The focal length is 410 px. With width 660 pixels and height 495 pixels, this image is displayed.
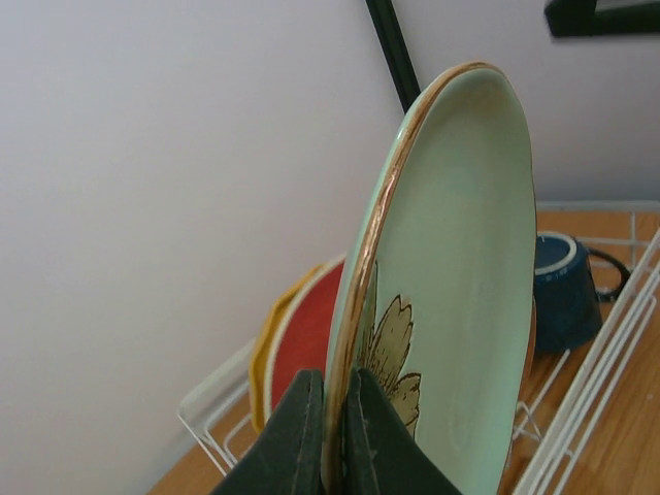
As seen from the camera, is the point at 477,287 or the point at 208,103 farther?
the point at 208,103

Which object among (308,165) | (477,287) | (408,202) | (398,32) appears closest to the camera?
(408,202)

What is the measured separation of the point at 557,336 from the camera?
369 mm

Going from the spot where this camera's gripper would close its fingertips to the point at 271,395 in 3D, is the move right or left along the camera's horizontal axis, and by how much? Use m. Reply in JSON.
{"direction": "left", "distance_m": 0.036}

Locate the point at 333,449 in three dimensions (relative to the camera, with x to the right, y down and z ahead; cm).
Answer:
(0.1, 3.8, 7.7)

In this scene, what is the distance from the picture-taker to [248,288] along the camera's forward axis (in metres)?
0.57

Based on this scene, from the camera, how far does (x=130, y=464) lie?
48.4cm

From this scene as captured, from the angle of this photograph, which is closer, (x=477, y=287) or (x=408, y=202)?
(x=408, y=202)

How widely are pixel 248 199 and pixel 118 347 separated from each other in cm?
24.5

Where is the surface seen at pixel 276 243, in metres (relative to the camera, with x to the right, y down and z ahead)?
(-0.073, -0.007, 0.596)

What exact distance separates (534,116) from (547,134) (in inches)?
1.42

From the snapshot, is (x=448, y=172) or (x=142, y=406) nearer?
(x=448, y=172)

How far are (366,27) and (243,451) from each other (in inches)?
26.40

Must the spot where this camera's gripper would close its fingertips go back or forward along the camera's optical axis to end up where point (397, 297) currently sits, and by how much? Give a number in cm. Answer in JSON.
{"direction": "forward", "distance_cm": 4.2}

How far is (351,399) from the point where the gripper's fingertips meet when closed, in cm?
2.0

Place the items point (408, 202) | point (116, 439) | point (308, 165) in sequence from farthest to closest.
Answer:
1. point (308, 165)
2. point (116, 439)
3. point (408, 202)

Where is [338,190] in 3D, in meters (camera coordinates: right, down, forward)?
(0.020, -0.097, 0.668)

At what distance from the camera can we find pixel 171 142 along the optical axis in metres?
0.49

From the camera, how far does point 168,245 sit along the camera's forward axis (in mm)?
496

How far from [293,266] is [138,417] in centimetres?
28.4

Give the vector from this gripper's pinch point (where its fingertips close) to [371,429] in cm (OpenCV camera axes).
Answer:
(0.6, -0.6, -3.1)

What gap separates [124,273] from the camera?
0.47 m

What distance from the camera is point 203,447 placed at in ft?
1.55

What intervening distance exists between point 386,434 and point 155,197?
0.48 meters

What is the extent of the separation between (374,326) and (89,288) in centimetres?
42.2

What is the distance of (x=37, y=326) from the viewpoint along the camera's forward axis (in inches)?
16.33

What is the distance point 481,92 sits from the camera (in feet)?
0.46
